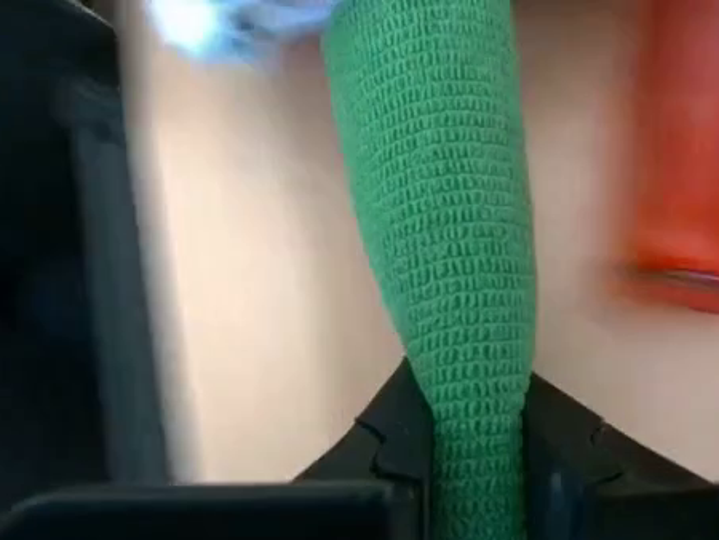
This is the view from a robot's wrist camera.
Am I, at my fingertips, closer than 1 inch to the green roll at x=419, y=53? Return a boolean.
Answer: False
